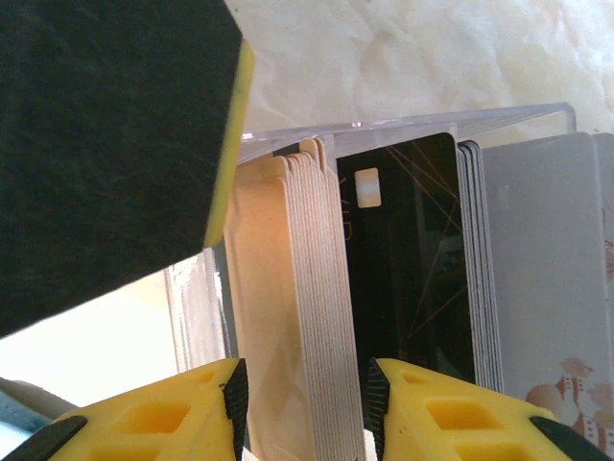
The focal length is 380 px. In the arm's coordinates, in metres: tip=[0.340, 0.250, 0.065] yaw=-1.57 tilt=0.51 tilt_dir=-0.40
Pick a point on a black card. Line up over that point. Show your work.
Black card: at (412, 260)
Going straight down, the gripper lands at: (309, 377)
Gap right in the picture: about 0.025 m
Gap up in the picture: about 0.028 m
Picture right, in the arm's axes = (cos(yaw), sin(yaw)) = (cos(-1.57), sin(-1.57)) = (0.001, -1.000)
Picture up, in the arm's axes = (-sin(yaw), cos(yaw)) = (1.000, 0.001)
Move = gap right * picture right + gap up * picture up = 0.025 * (0.001, -1.000) + 0.028 * (1.000, 0.001) = (0.028, -0.025) m
Target = tip + move = (0.340, 0.250) + (0.028, -0.025) = (0.368, 0.225) m
Length of the move = sqrt(0.028^2 + (-0.025)^2) = 0.038 m
Already lined up (within 0.02 m)? 0.038 >= 0.02, so no
